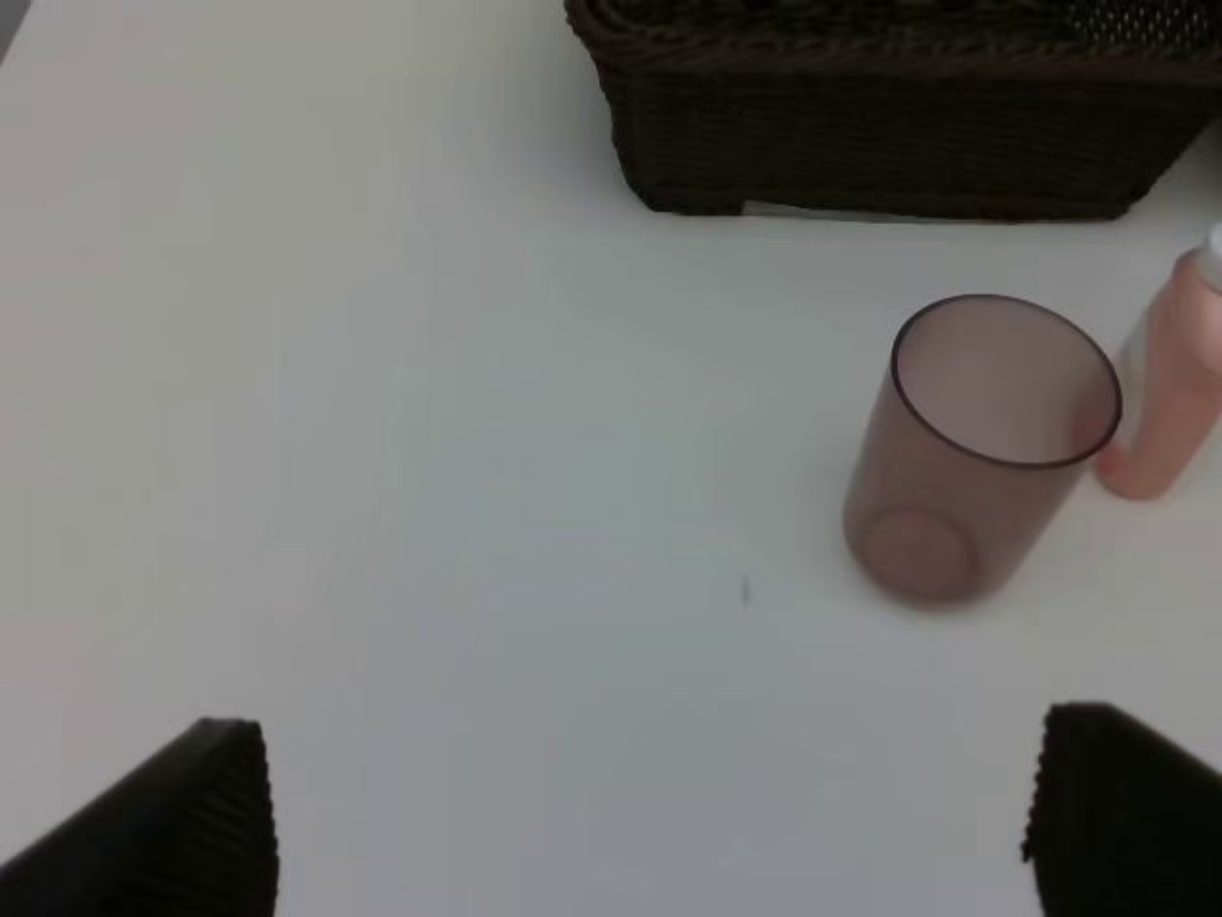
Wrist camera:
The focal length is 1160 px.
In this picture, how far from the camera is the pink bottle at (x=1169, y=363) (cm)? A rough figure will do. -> 43 cm
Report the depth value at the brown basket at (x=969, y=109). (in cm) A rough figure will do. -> 49 cm
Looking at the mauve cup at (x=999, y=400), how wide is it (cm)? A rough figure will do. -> 7 cm
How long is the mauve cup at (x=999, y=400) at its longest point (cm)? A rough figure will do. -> 11 cm
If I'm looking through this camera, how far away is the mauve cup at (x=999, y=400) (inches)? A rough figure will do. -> 16 in
